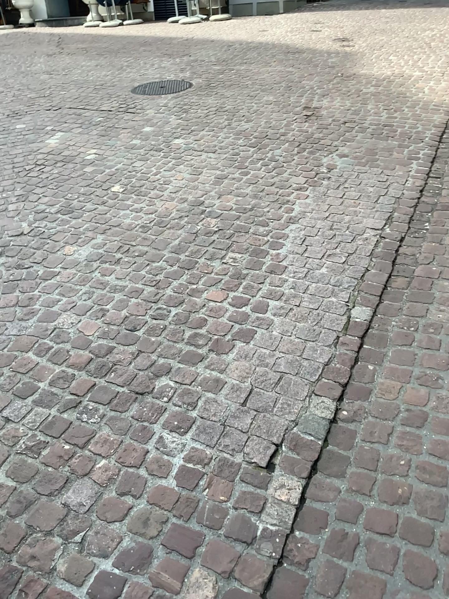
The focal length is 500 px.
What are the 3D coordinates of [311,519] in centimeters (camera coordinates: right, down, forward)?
(26, 67, 147)

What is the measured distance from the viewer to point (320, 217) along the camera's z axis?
3008 millimetres

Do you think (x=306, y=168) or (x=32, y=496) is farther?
(x=306, y=168)

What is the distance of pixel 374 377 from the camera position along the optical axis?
1.93m

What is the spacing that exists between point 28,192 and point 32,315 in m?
1.62

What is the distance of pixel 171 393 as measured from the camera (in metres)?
1.92

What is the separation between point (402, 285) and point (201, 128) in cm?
287

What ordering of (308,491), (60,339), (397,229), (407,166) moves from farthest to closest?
(407,166) → (397,229) → (60,339) → (308,491)

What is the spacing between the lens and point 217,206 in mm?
3236

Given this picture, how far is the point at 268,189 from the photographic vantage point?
11.1 ft

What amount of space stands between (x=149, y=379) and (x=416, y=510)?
3.46 feet

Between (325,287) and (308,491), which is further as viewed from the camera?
(325,287)

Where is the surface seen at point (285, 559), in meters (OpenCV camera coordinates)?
(0.17, 0.74, 1.38)

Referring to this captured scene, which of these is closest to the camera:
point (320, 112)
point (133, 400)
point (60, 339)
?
point (133, 400)

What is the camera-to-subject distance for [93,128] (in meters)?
4.91

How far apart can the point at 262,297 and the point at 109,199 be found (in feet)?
5.22

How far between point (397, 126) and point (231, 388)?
131 inches

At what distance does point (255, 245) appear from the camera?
280 cm

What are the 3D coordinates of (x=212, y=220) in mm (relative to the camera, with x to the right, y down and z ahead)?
(-66, -452, 3082)

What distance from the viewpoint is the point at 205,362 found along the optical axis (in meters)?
2.05

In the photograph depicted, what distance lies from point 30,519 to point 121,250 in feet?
5.33

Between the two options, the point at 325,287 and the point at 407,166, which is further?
the point at 407,166

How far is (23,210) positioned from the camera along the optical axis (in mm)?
3426
